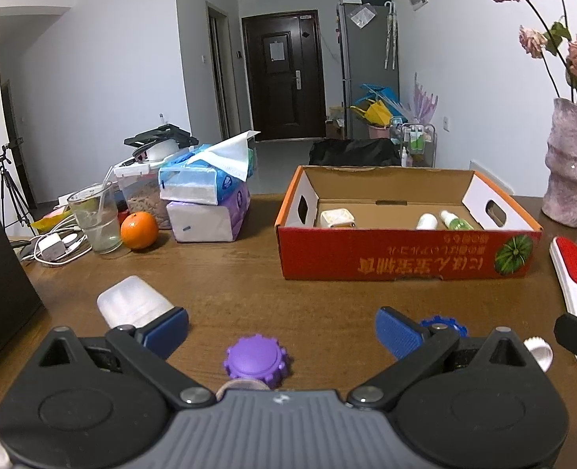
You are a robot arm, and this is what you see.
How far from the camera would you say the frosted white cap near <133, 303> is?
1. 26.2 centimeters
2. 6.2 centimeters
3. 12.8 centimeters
1

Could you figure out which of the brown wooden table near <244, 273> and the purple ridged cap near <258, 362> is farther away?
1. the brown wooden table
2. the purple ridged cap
1

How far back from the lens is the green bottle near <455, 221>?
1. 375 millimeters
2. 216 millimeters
1

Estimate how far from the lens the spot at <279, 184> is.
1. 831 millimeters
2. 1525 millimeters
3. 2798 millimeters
3

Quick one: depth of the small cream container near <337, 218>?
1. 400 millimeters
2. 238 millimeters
1

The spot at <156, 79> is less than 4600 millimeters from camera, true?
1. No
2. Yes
2

